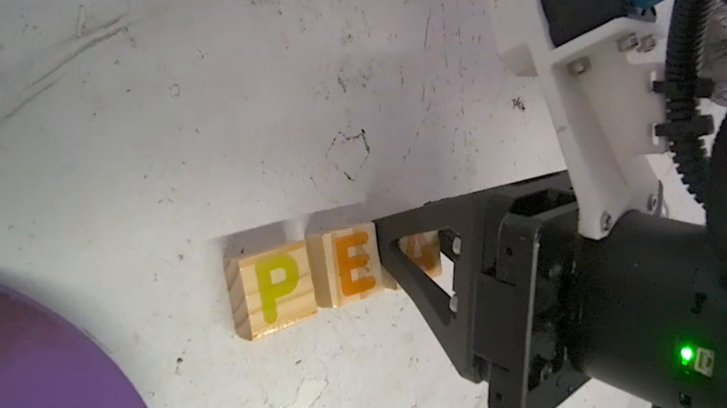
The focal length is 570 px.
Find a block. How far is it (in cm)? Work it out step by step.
Position in the image: (271, 296)
Edges: (232, 301), (312, 282)
Span in pixels = √((312 - 232)² + (301 - 282)²) = 82 px
True span ≈ 3.2 cm
Distance from the camera = focal length · true span / span in pixels = 570 · 3.2 / 82 = 22.2 cm
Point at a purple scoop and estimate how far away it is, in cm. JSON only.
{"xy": [2, 398], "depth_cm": 15.8}
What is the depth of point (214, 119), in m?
0.224
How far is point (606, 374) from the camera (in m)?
0.188
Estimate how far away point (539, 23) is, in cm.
19.1
